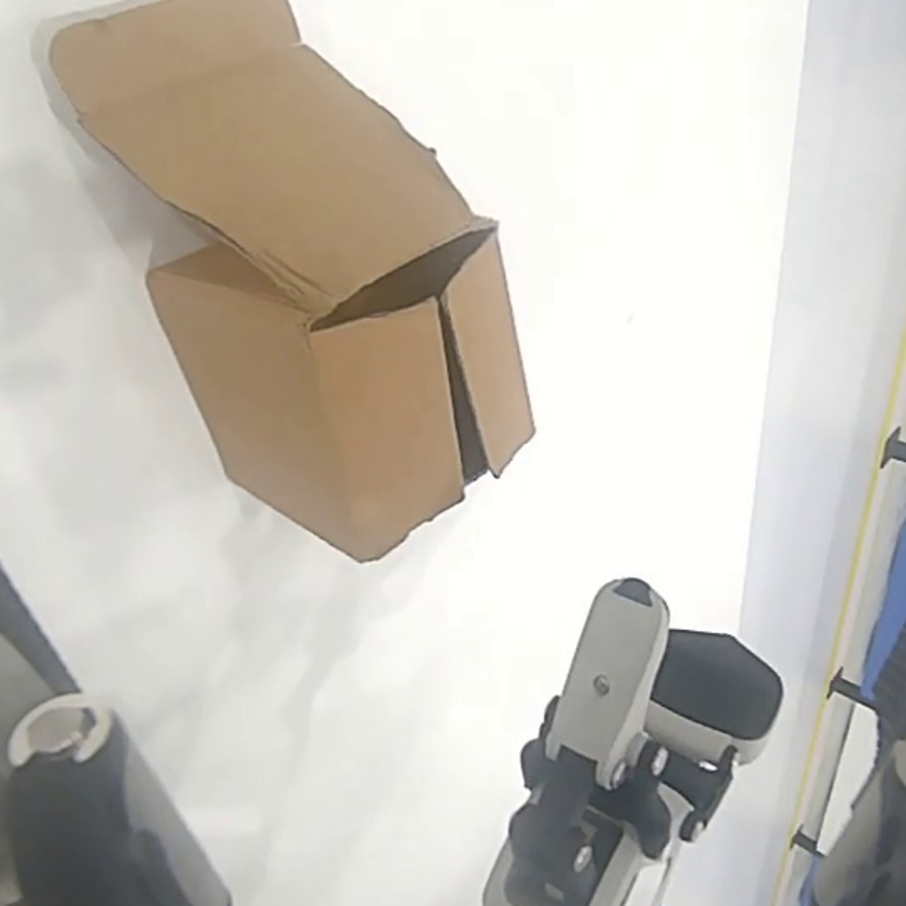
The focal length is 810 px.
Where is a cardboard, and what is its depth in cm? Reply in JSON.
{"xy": [342, 337], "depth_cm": 21.1}
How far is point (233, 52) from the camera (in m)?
0.228
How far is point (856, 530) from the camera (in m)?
3.513
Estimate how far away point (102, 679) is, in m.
0.288
